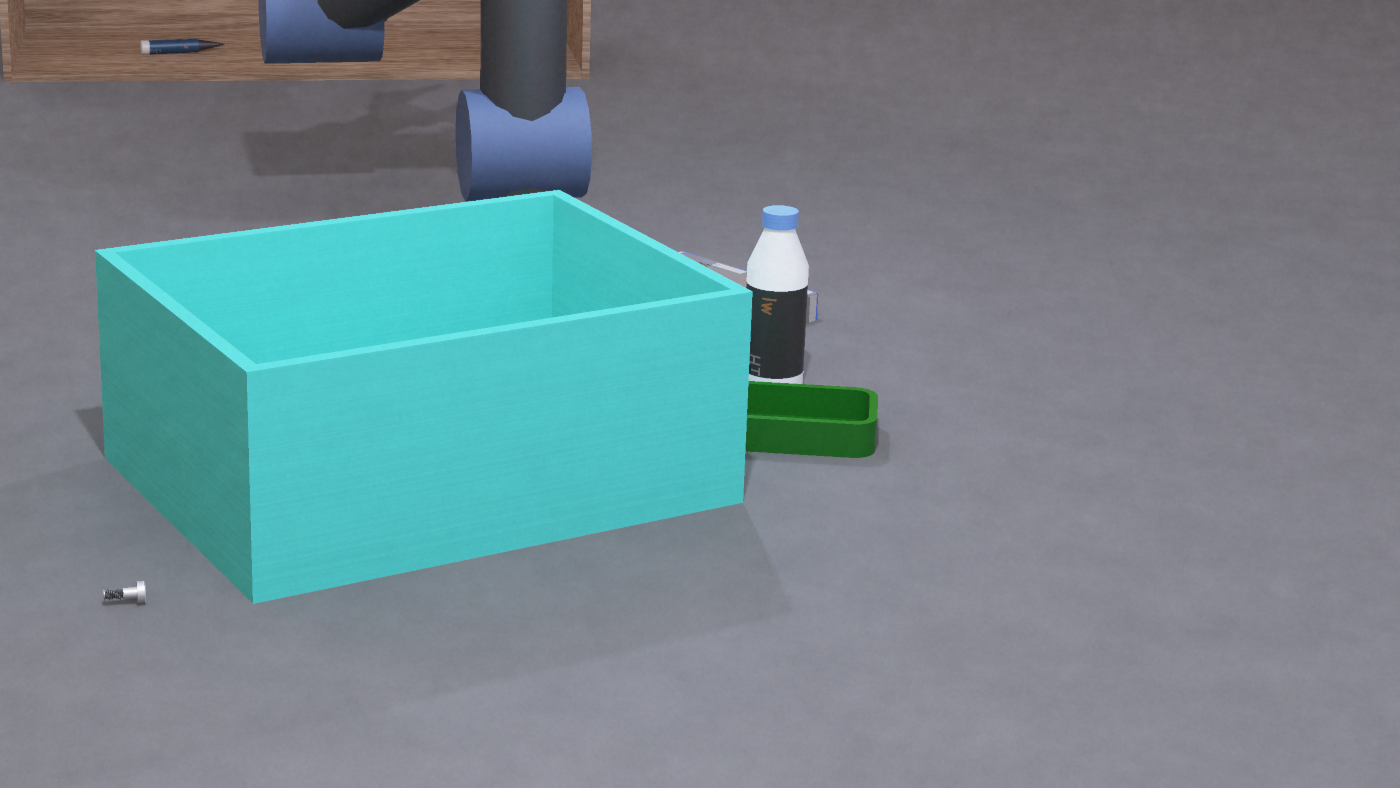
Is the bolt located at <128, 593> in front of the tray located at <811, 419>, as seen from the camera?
yes
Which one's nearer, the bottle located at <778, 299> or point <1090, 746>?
point <1090, 746>
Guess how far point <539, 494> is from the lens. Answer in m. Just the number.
1.88
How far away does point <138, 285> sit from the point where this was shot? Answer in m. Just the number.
1.89
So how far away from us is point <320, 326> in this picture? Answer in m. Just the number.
2.08
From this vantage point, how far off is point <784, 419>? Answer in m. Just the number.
2.08
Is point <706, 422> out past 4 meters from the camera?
no
